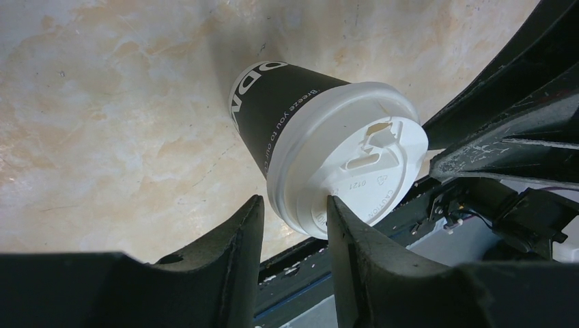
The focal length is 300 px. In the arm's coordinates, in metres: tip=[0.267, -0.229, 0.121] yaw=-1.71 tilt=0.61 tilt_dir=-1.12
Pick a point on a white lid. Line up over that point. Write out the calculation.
White lid: at (352, 145)
Spot straight below the gripper: (294, 202)
Offset right in the picture ≈ 0.018 m
Offset up in the picture ≈ 0.036 m
Picture right, in the arm's axes = (cos(yaw), sin(yaw)) = (cos(-1.71), sin(-1.71)) = (-0.139, -0.990)
Picture up, in the arm's axes = (-sin(yaw), cos(yaw)) = (0.990, -0.139)
Move = offset right × picture right + offset up × picture up = 0.018 × (-0.139, -0.990) + 0.036 × (0.990, -0.139) = (0.033, -0.023) m
Target = tip + move = (0.267, -0.229) + (0.033, -0.023) = (0.300, -0.252) m
Length of the move = √(0.033² + (-0.023)²) = 0.040 m
Lined up before moving (within 0.02 m)? 0.040 ≥ 0.02, so no
